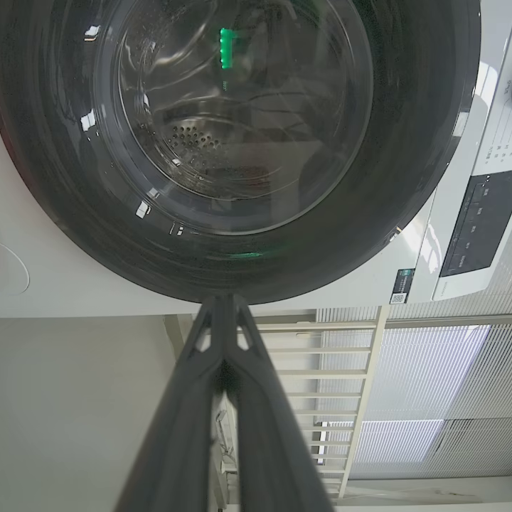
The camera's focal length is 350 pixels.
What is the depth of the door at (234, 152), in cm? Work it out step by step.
Physical span ≈ 45.8 cm
Endpoints: (10, 152), (452, 152)
Span in pixels = 452 - 10 = 442 px
Distance from the camera = focal length · physical span / span in pixels = 350 · 45.8 / 442 = 36.3 cm
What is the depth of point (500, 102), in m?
0.353
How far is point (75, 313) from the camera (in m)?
0.552
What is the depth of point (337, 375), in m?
1.577
